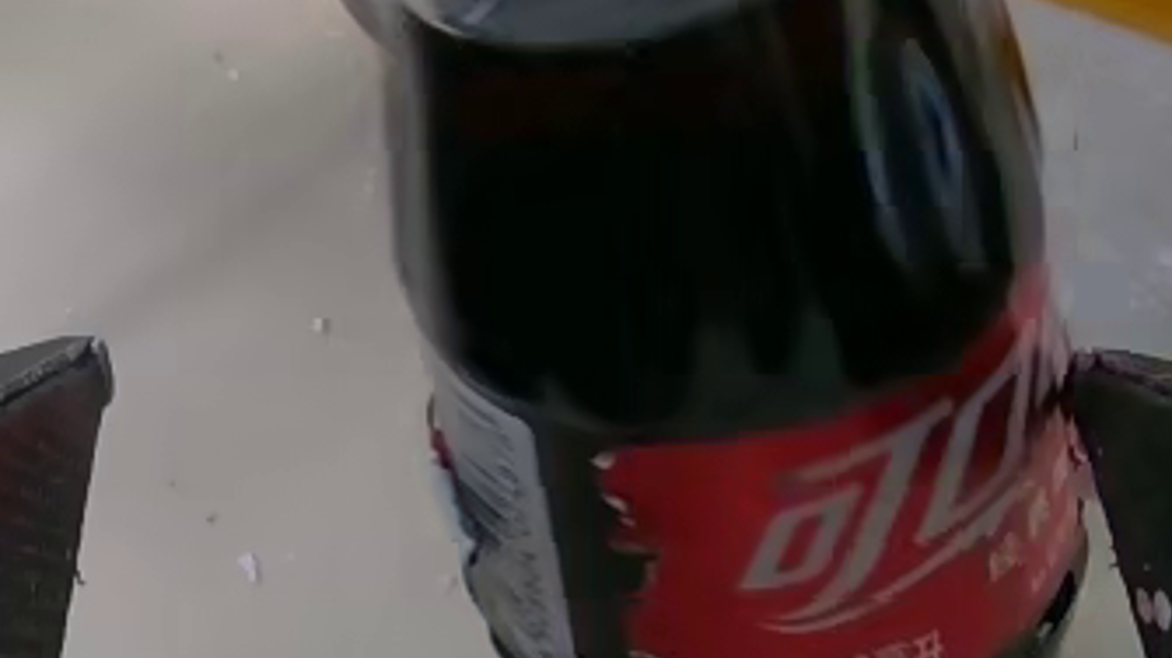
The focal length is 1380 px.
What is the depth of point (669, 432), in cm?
9.1
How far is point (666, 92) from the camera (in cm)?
8.4
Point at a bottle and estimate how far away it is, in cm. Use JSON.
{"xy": [718, 134], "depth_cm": 8.4}
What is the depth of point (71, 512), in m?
0.09
